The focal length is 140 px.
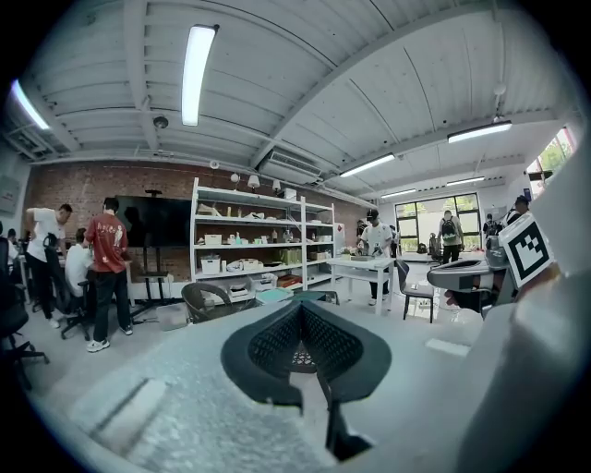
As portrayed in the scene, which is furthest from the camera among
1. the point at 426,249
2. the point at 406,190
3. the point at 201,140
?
the point at 426,249

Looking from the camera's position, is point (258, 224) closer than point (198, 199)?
No

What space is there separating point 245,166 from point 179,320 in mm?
2812

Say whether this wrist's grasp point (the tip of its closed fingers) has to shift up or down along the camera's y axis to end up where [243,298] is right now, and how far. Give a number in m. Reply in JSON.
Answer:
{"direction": "down", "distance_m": 0.977}

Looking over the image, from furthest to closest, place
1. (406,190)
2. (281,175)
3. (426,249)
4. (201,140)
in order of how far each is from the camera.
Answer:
(426,249)
(406,190)
(281,175)
(201,140)

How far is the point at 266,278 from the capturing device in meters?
2.129

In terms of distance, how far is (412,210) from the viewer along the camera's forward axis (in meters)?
5.000

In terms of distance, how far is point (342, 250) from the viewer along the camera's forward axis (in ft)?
6.425

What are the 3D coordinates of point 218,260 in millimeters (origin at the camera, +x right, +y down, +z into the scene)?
(-1137, 377, 1805)

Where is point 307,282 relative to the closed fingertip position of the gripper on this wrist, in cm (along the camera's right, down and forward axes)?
(19.4, 98.9, 277.7)

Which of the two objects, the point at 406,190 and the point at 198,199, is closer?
the point at 198,199

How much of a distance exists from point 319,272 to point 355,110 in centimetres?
356.4

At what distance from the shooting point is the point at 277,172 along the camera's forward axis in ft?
9.281

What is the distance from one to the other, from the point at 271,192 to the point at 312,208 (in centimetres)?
101.3

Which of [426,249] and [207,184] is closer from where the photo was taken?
[207,184]

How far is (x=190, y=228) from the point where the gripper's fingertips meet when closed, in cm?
211.0

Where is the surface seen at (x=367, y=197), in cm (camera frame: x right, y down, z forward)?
(290.0, -154.2, 547.2)

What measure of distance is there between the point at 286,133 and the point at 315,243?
85.95 inches

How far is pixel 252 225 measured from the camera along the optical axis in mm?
2781

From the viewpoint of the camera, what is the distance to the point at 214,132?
1807mm

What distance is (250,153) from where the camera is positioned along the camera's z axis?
2.572 meters

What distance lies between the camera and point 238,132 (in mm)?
1920

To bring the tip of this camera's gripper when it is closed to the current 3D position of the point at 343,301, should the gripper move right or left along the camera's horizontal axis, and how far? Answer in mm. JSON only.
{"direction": "right", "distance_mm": 758}

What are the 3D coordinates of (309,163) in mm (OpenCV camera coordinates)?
(257, -1613, 2983)

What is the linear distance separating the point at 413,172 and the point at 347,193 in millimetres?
2369

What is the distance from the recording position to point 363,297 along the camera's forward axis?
229.5 centimetres

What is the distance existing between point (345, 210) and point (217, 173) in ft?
13.627
